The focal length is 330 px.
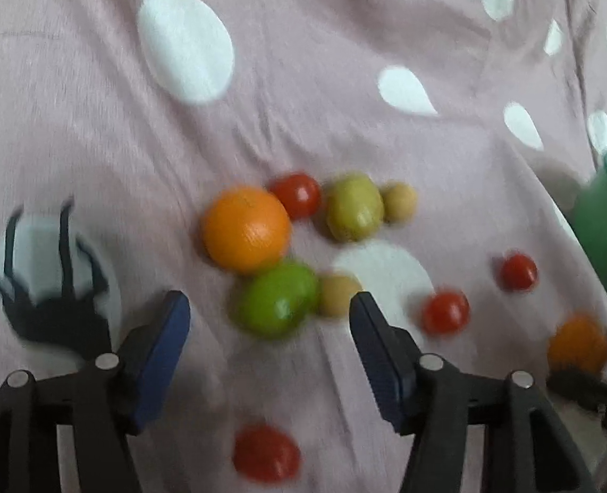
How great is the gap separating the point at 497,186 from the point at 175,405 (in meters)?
0.265

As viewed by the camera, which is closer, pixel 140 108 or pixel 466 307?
pixel 140 108

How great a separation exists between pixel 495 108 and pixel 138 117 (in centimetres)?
37.9

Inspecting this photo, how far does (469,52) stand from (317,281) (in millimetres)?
296

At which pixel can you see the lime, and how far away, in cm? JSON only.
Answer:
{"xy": [276, 299], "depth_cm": 14.1}

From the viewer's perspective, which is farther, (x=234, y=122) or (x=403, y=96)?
(x=403, y=96)

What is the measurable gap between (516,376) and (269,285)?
0.107 m

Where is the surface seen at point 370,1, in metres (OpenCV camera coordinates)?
(0.058, -0.186, 0.197)

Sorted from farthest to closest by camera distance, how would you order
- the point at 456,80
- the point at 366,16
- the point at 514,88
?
the point at 514,88 > the point at 456,80 > the point at 366,16

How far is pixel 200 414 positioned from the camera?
11.0 cm

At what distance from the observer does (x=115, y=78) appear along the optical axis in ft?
0.438

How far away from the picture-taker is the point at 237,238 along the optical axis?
0.488 ft

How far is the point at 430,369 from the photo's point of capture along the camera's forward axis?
7.8 centimetres

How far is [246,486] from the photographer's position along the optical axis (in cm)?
11.2

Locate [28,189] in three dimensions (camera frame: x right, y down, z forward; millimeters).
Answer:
(-113, -21, 98)

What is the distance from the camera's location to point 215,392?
0.114 metres

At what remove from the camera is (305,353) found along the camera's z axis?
0.160 meters

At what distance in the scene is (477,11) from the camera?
0.749 ft
